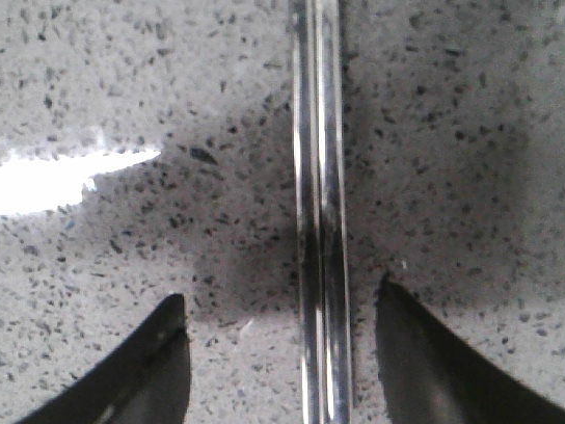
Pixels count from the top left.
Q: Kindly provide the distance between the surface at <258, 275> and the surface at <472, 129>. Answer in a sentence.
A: The distance separating the surface at <258, 275> and the surface at <472, 129> is roughly 6.4 cm.
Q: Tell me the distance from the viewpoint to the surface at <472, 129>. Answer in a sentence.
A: The camera is separated from the surface at <472, 129> by 12.1 cm.
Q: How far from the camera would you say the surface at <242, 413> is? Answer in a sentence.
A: The estimated depth of the surface at <242, 413> from the camera is 14.8 cm.
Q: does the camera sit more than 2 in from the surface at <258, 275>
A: Yes
